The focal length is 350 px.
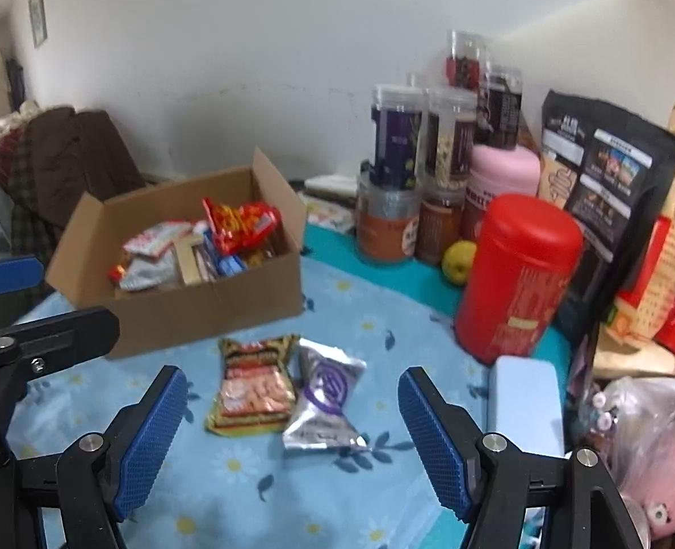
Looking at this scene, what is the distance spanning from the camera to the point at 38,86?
1.374m

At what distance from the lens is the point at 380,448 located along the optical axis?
0.259 m

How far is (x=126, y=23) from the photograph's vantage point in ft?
2.395

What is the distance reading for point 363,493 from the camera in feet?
0.749

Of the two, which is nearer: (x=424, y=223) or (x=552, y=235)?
(x=552, y=235)

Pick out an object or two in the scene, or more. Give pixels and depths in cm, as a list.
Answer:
- red canister (515,279): 26.8 cm
- open cardboard box (208,312): 32.6 cm

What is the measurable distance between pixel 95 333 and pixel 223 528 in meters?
0.194

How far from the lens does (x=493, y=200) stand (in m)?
0.294

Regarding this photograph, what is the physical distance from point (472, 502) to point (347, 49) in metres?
0.629

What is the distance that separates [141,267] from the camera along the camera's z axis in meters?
0.366

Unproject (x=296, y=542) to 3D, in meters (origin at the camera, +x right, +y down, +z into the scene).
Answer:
(-0.023, 0.191, 0.195)

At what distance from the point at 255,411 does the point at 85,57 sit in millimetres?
1523

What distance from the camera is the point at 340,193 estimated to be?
1.958ft

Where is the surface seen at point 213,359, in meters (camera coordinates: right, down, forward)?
(-0.123, 0.086, 0.328)

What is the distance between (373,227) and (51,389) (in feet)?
1.384

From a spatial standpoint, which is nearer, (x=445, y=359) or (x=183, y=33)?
(x=445, y=359)

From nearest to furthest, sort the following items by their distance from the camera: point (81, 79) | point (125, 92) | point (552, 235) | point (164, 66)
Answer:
point (552, 235), point (164, 66), point (125, 92), point (81, 79)

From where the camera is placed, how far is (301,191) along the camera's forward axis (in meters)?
0.649
